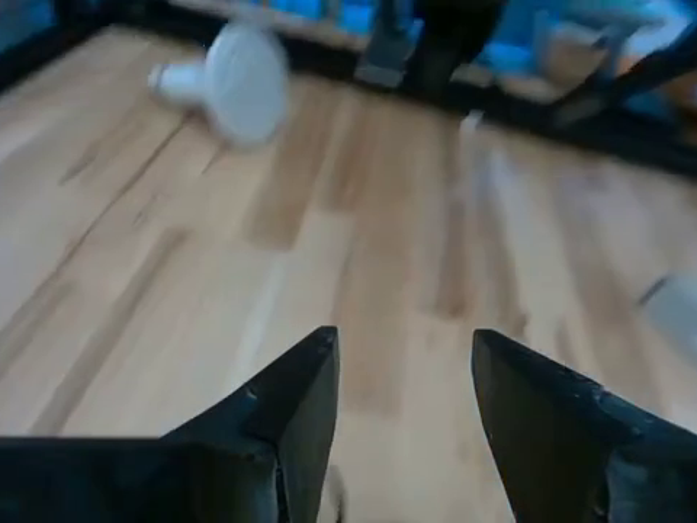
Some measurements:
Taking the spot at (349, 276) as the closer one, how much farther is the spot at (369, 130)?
around 0.152 meters
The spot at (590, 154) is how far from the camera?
around 0.542 meters
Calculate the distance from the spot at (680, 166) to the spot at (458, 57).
around 0.290 meters
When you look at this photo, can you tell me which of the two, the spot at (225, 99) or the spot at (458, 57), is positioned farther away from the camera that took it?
the spot at (458, 57)
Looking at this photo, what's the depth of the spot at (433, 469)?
around 0.241 meters
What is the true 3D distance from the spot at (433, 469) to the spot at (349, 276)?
around 0.137 meters
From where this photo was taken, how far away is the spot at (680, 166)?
around 0.542 meters
